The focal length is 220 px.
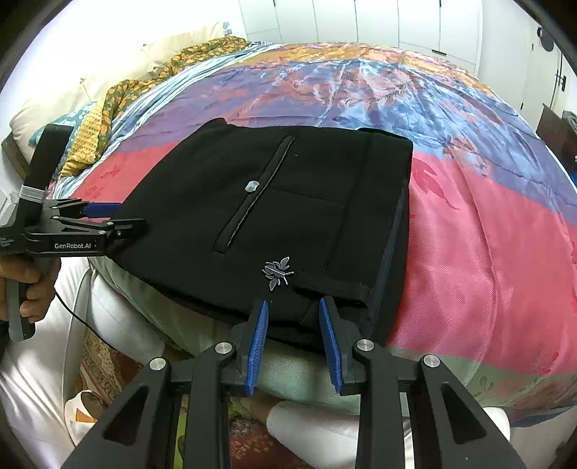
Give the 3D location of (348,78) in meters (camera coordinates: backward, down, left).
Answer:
(-0.442, -0.442, -0.148)

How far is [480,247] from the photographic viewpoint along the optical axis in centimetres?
15.0

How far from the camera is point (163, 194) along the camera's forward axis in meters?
0.194

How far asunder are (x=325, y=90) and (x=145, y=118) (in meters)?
0.641

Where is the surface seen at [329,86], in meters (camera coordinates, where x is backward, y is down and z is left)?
(-0.421, -0.384, -0.088)

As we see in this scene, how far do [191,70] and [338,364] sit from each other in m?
1.210

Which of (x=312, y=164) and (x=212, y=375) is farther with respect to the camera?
(x=312, y=164)

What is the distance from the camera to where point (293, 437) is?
24.0 centimetres

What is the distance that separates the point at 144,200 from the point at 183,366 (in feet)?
0.662

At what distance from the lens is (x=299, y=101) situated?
386 mm

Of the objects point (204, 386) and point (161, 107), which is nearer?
point (204, 386)

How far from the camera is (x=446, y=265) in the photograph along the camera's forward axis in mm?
146

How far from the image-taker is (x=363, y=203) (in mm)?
145

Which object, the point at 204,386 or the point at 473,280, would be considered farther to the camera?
the point at 473,280

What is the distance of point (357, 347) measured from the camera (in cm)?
7.3

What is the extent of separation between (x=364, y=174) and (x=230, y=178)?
0.111 m

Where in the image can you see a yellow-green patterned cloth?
[119,94]

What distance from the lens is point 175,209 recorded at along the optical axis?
0.586 feet
